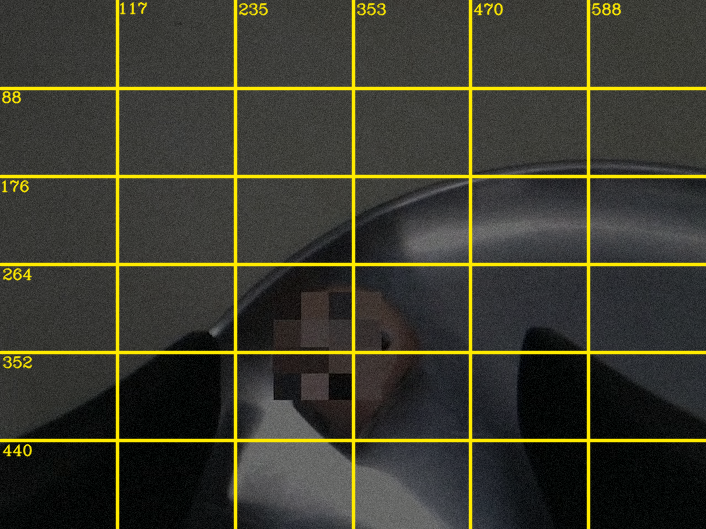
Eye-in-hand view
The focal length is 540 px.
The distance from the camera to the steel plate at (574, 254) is 17.0 cm.
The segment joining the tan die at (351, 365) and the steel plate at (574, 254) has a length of 8.4 cm.
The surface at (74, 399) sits 15.9 cm from the camera.
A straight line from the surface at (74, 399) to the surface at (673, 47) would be 25.6 cm long.
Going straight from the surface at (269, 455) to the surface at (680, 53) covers 22.0 cm.
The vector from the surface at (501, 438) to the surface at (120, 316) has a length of 12.0 cm.
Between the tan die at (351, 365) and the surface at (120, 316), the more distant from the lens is the surface at (120, 316).
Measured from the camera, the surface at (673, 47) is 22.6 cm away.
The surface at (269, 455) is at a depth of 14.4 cm.
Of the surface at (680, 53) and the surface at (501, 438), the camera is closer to the surface at (501, 438).
